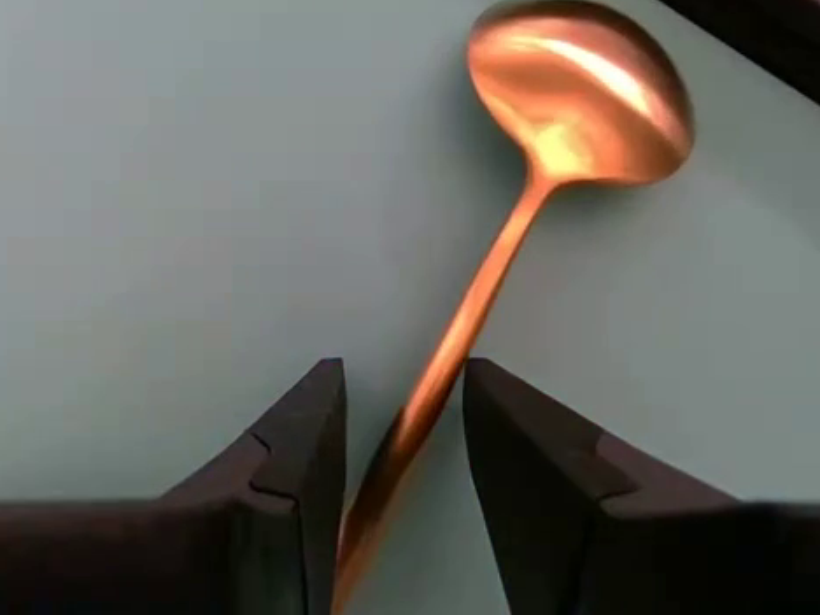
**Teleop question: on the wrist feed, do I drive up or down to aim at the copper spoon at 575,77?**
In this camera frame, the fingers aim at the copper spoon at 575,77 once they move up.

**Would the gripper still be short of the copper spoon at 575,77 after advancing 5.1 centimetres in the direction it points? True or false?**
False

**The copper spoon at 575,77, left or right of the fingertips, and how much?**
The horizontal offset in the image from the tool tip to the copper spoon at 575,77 is 3.6 centimetres to the right.

